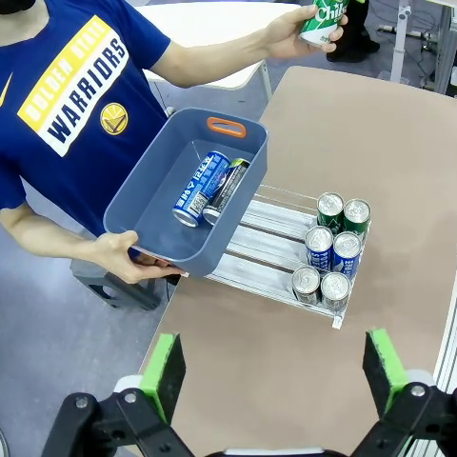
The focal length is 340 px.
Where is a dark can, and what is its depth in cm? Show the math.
Pixel: (238, 168)
Edge pixels: (207, 221), (243, 159)
Size in pixels = √((243 − 207)² + (221 − 159)²) = 72 px
Real size ≈ 12.6 cm
Distance from the camera = focal length × real size / size in pixels = 340 × 12.6 / 72 = 59.5 cm
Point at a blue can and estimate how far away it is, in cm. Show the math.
Pixel: (200, 190)
Edge pixels: (182, 223), (220, 153)
Size in pixels = √((220 − 182)² + (223 − 153)²) = 80 px
Real size ≈ 13.6 cm
Distance from the camera = focal length × real size / size in pixels = 340 × 13.6 / 80 = 57.8 cm
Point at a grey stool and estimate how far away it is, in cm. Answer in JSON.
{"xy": [132, 295], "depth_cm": 153.7}
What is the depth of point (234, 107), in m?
2.20
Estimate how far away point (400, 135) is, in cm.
86.6
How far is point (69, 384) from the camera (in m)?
1.55
